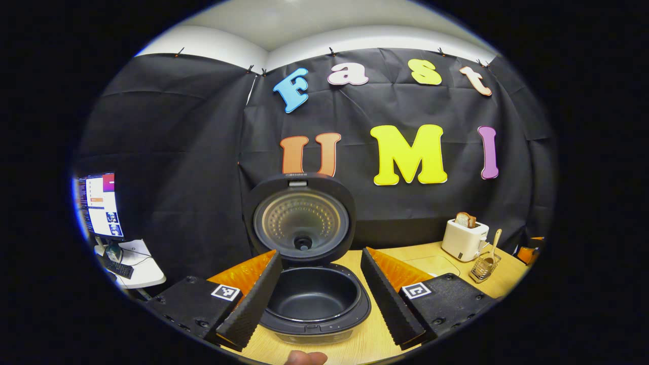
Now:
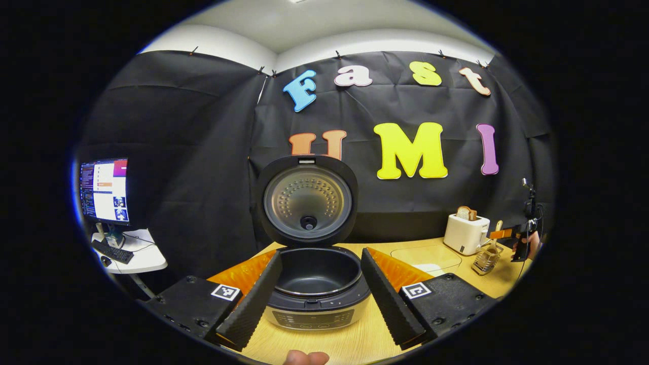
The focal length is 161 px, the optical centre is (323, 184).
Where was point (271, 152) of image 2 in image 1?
[262, 156]
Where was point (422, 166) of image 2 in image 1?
[421, 171]
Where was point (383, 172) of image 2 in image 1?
[380, 178]
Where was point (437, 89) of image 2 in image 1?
[437, 88]
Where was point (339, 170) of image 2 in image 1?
[334, 191]
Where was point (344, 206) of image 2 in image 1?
[340, 226]
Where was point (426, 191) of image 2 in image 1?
[424, 197]
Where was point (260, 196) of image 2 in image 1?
[250, 216]
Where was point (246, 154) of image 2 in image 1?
[235, 160]
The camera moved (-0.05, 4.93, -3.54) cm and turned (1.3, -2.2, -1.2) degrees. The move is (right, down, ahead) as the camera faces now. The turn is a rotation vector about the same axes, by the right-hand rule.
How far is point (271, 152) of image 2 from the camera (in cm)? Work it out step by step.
Same point in image 1: (262, 156)
Lens distortion: small
Corrected for the turn = (262, 156) rotated by (-1.3, 2.2, 1.2) degrees = (270, 159)
Parallax in y = 159 − 152 = 7 px, too small to triangulate
Depth by eye ≈ 85.5 cm
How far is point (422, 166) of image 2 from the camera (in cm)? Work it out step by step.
Same point in image 1: (421, 171)
Lens distortion: too large to triangulate
Depth by eye ≈ 58.9 cm
